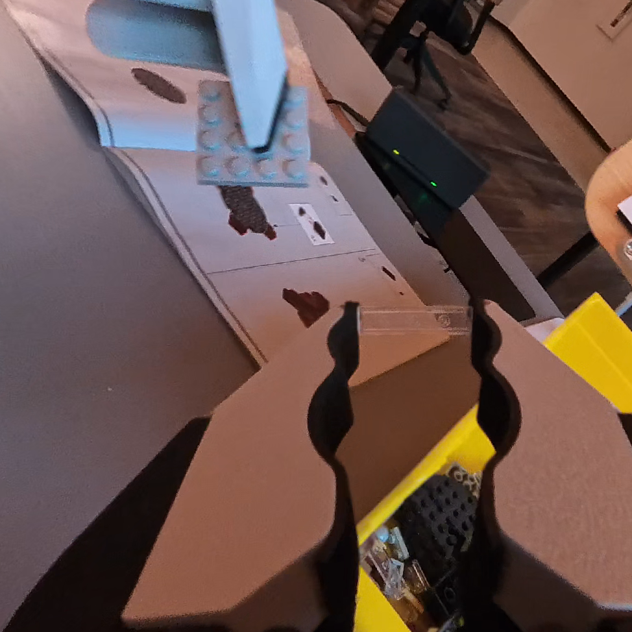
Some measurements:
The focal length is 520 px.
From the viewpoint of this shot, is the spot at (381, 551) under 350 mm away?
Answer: Yes.
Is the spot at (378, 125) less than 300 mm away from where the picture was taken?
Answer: No.
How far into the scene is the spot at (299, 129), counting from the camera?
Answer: 168 mm.
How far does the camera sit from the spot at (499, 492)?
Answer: 73 mm.
